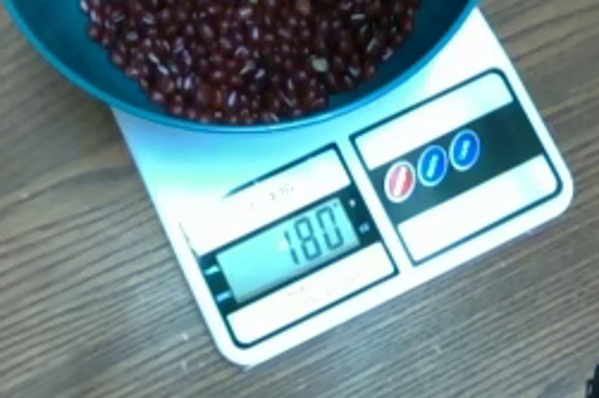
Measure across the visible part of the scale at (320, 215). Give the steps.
Actual span ≈ 15.2 cm
Edge pixels: (173, 244), (524, 89)
Apparent span = √((524 − 173)² + (244 − 89)²) = 384 px
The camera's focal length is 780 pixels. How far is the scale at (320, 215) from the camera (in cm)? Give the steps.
Distance from the camera = focal length × actual span ÷ apparent span = 780 × 15.2 ÷ 384 = 30.9 cm
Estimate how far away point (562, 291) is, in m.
0.305
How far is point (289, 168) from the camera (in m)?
0.302
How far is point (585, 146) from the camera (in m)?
0.322
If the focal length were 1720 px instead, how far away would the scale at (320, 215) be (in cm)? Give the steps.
Distance from the camera = focal length × actual span ÷ apparent span = 1720 × 15.2 ÷ 384 = 68.1 cm
